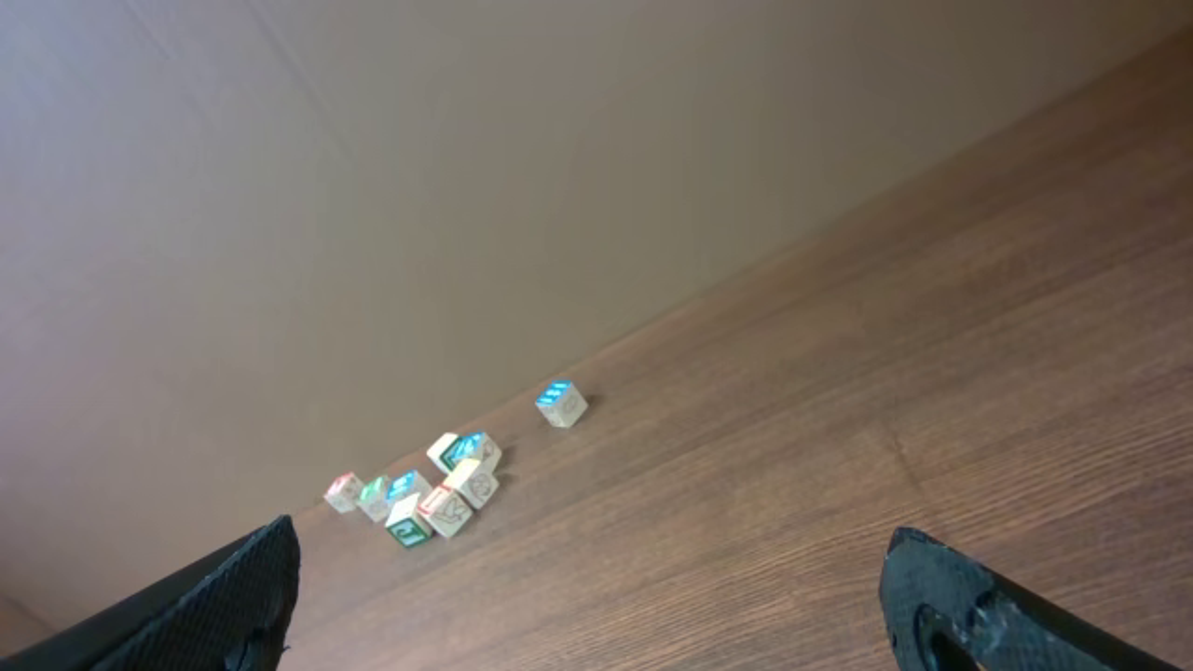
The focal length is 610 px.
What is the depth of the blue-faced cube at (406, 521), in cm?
53.0
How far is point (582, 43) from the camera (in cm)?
52.8
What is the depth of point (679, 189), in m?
0.584
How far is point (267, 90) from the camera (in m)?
0.548
